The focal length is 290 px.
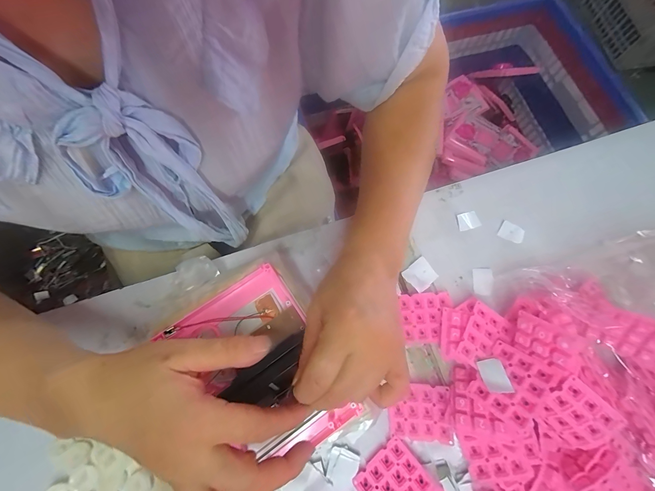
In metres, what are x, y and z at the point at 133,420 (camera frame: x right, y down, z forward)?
(-0.115, 0.103, 0.169)

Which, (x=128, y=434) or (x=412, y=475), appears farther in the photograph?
(x=412, y=475)

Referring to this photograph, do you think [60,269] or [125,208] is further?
[60,269]

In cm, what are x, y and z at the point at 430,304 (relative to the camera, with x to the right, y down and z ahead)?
(10.9, 6.3, 30.3)

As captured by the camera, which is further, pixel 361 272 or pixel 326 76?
pixel 326 76

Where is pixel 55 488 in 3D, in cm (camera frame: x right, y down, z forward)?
(-24.8, 22.2, 26.1)

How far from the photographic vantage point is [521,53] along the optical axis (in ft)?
2.974

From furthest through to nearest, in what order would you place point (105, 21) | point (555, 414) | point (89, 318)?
point (89, 318) → point (555, 414) → point (105, 21)

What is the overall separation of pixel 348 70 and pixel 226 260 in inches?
8.97

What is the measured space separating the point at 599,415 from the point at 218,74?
0.381 meters

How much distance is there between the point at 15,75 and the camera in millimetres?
144

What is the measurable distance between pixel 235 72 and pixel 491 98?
3.578 feet

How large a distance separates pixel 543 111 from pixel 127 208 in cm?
116.1

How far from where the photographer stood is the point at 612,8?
122.7 centimetres

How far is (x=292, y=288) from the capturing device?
0.934 ft

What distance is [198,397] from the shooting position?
181mm

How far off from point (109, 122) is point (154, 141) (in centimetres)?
2.7

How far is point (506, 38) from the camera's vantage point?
0.920 meters

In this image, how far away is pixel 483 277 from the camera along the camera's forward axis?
0.319m

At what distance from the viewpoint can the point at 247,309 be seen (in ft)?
0.946

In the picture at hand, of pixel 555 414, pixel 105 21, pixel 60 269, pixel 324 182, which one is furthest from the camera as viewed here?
pixel 60 269

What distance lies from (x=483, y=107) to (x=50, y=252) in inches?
47.99

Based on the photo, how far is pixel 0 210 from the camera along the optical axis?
20.2 centimetres
